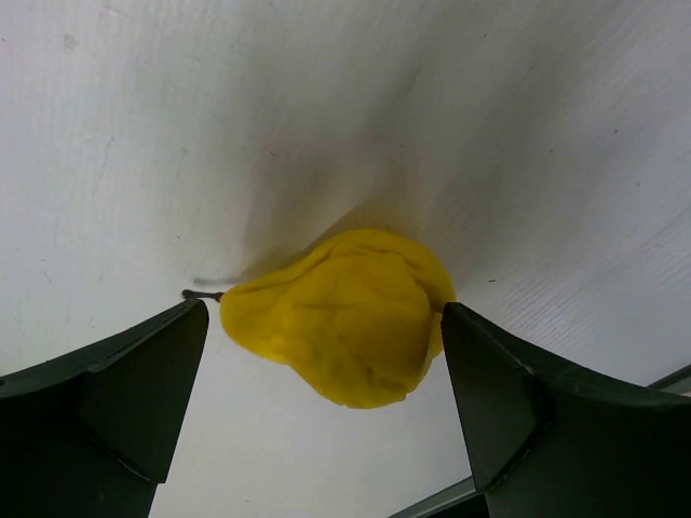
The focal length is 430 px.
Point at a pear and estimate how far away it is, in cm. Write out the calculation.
Position in the image: (340, 313)
Opposite edges: (285, 364), (367, 230)
Apparent size = sqrt((367 - 285)^2 + (364 - 230)^2) = 157 px
Actual size: about 5.4 cm
Depth = focal length * actual size / apparent size = 430 * 5.4 / 157 = 14.8 cm
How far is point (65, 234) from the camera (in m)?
0.172
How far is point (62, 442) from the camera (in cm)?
7.5
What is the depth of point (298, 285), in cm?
14.5
